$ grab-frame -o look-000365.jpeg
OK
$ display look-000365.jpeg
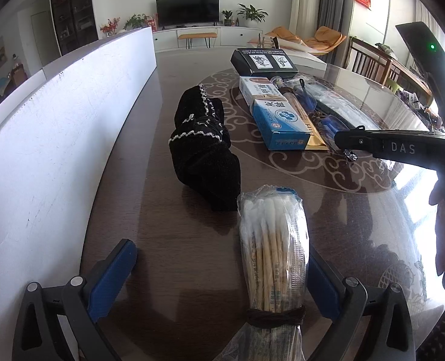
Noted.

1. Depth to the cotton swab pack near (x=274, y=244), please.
8.7 centimetres.
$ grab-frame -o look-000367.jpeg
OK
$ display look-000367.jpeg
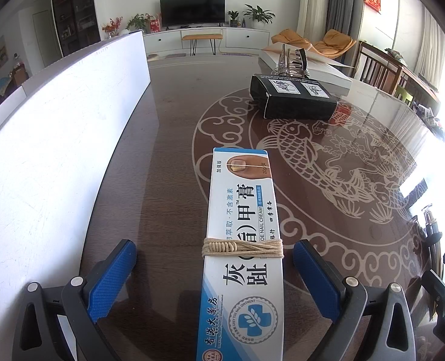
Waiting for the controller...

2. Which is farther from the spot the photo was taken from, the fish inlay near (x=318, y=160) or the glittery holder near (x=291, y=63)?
The glittery holder.
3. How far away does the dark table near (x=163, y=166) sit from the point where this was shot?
15.6 centimetres.
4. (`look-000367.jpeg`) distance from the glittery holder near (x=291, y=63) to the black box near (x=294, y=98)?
10.7 centimetres.
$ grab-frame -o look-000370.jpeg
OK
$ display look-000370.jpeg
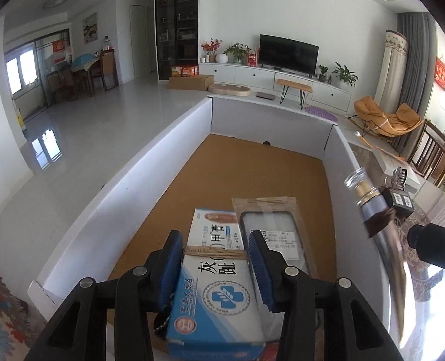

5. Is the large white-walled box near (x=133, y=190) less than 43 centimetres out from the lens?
Yep.
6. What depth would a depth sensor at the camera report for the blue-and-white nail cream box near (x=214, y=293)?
7.6 centimetres.
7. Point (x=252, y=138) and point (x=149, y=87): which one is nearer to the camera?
Point (x=252, y=138).
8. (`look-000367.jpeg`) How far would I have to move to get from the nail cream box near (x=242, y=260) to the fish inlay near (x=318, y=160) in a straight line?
13.3 centimetres.
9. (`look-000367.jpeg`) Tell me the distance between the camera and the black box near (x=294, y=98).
18.3 centimetres.
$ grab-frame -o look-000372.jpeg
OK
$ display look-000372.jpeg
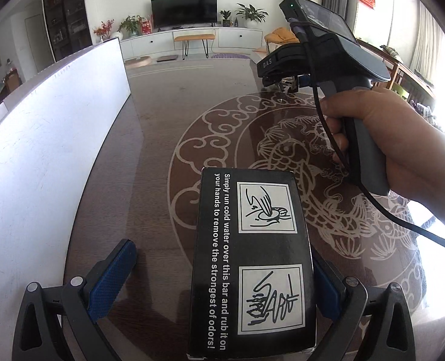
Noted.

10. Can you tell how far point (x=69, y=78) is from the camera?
10.2 centimetres.
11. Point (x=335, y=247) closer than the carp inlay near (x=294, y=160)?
Yep.
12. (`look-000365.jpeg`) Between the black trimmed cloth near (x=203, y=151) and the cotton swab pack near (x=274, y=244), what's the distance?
6.8 centimetres.
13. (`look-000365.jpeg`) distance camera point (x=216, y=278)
10.4 centimetres.
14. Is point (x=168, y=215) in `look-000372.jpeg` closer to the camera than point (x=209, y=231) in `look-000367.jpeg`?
Nope.
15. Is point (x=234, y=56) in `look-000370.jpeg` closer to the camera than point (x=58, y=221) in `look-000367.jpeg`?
Nope.
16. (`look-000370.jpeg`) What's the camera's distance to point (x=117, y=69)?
322.3 centimetres.
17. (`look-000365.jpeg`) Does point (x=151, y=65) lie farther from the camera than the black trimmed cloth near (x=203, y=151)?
Yep.
